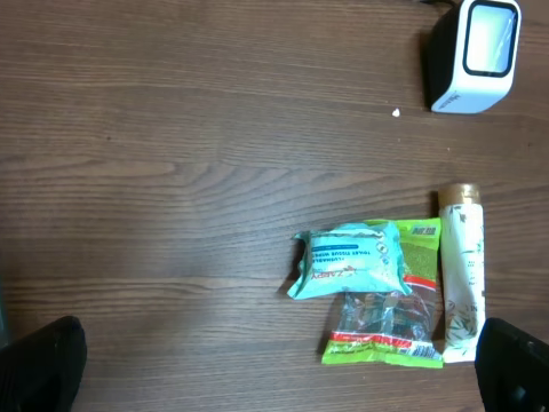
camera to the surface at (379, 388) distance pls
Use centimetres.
42.6 centimetres

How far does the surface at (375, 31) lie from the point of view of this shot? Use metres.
0.498 metres

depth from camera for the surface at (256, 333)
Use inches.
15.8 inches

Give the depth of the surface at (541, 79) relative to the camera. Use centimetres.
55.6 centimetres

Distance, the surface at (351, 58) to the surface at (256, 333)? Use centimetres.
36.0 centimetres

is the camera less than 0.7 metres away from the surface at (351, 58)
Yes

